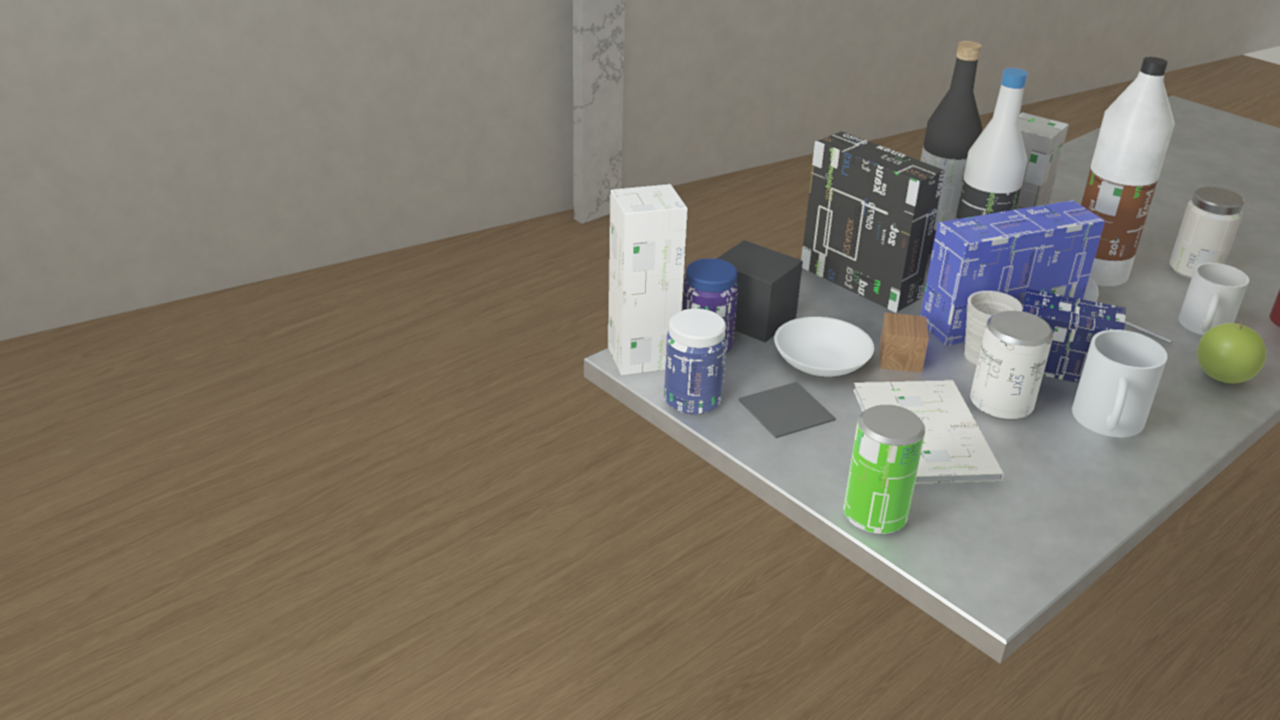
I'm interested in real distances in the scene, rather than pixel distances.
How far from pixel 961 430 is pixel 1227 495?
5.535ft

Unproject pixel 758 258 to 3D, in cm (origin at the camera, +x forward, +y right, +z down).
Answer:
(148.5, 15.2, -13.1)

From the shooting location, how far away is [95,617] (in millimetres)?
2253

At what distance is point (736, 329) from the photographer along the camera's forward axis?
1.499 metres

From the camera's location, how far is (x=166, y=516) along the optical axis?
8.208 ft

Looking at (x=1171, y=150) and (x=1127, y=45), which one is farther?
(x=1127, y=45)

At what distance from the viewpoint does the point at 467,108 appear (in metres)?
3.432

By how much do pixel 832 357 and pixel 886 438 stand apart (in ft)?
1.123

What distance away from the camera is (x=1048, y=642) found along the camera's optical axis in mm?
2268

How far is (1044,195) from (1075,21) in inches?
133.55

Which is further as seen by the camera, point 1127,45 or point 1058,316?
point 1127,45

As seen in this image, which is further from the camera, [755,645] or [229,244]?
[229,244]

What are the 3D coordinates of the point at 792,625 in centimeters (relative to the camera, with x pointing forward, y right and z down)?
(228.7, 30.2, 52.6)

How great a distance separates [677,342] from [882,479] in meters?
0.291

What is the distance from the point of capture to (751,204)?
12.722ft

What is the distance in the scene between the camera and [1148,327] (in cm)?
153.9

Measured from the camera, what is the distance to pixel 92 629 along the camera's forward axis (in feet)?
7.305

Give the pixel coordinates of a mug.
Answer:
(1117, 386)
